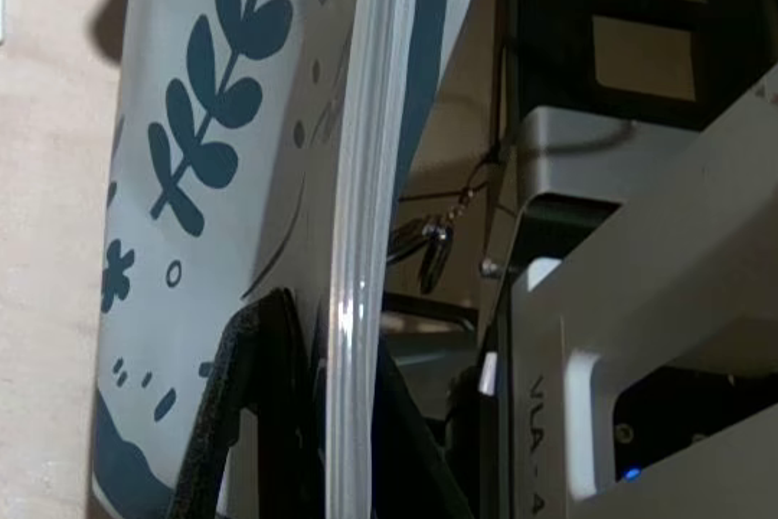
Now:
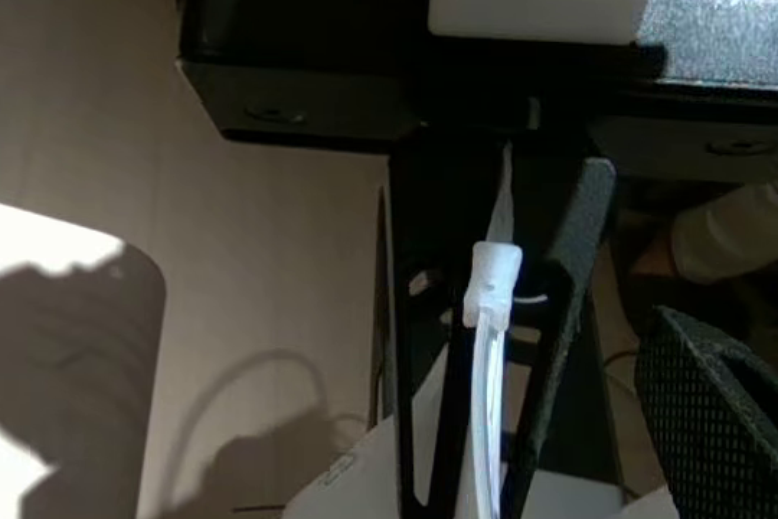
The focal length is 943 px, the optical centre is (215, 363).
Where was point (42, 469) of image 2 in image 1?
[114, 75]
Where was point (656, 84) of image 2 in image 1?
out of view
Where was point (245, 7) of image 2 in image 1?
out of view
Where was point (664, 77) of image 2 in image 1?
out of view
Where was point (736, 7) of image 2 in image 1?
out of view
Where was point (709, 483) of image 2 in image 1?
on the gripper
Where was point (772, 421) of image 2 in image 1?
on the gripper
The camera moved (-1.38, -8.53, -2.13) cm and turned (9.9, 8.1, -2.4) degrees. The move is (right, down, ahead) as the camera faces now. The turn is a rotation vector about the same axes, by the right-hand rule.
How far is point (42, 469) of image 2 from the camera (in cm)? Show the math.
In image 1: (114, 75)
Lens distortion: small
With the camera's turn undone = (114, 75) rotated by (-9.9, -8.1, 2.4) degrees = (-9, 235)
Parallax in y = 235 - 469 = -234 px
Pixels from centre = 235 - 363 = -128 px
Depth = (focal length · move down - pixels from centre · move ahead) / parallax = (943 · (-8.53) - (-128) · (-2.13)) / (-234) = (-8043.79 - 272.64) / (-234) = -8316.43 / (-234) = 35.5 cm
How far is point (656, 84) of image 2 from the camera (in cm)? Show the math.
In image 1: out of view, so can't triangulate
Depth by eye ≈ 13.9 cm
